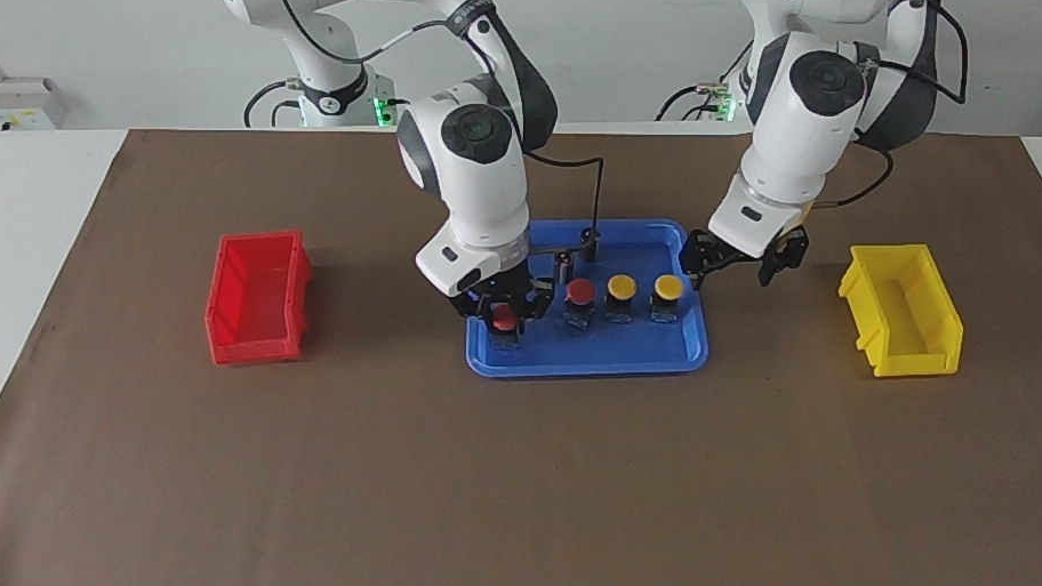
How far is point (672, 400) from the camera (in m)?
0.950
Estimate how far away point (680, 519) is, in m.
0.858
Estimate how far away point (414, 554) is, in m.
0.827
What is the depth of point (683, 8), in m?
1.773
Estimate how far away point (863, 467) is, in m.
0.896
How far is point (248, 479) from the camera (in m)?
0.876
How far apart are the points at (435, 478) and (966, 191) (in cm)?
97.6
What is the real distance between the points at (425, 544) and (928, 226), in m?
0.906
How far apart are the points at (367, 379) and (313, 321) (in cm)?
12.6
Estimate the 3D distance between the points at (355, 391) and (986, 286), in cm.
94.8
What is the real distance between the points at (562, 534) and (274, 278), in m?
0.560
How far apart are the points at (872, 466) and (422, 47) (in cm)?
147.3
